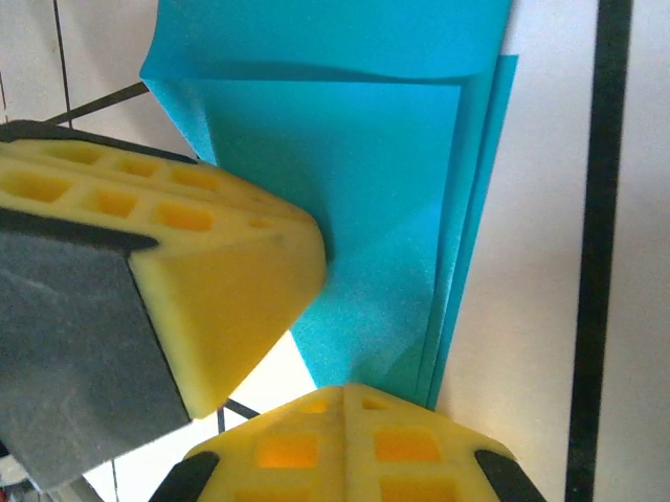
If you measured from the camera, would point (21, 46) or point (660, 287) be closer? Answer: Point (660, 287) is closer to the camera.
So how far is point (197, 225) from point (21, 46)? Answer: About 0.209 m, straight-line.
How far from point (660, 287) is point (97, 204)? Answer: About 0.088 m.
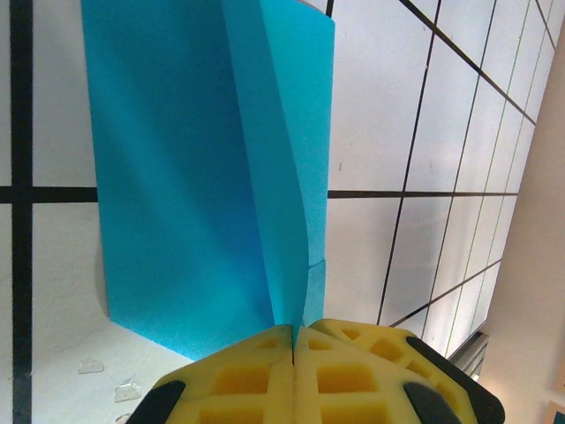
If you measured from the camera, would point (210, 175) or point (241, 352) be closer? Answer: Point (241, 352) is closer to the camera.
So how far is point (214, 155) from point (531, 254)? Answer: About 0.609 m, straight-line.
How far from point (210, 175) is point (27, 200)? Answer: About 0.049 m.
